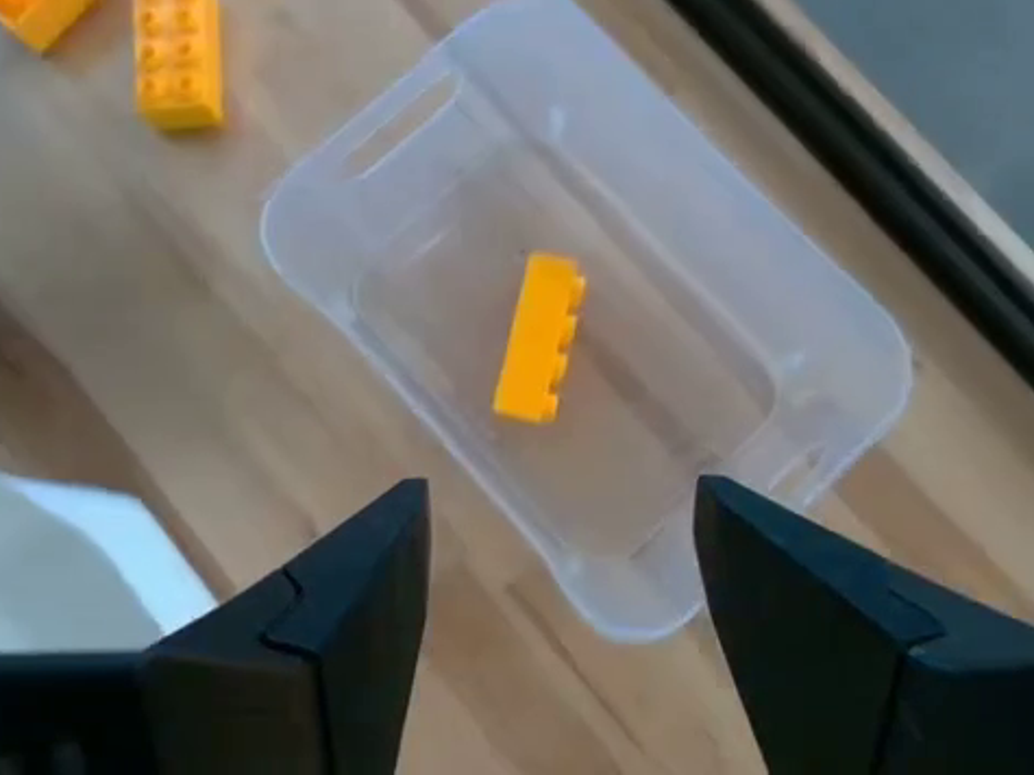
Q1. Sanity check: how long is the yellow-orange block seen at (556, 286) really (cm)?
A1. 6.6

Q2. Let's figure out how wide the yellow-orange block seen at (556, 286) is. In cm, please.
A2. 2.5

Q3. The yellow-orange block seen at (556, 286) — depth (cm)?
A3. 28.1

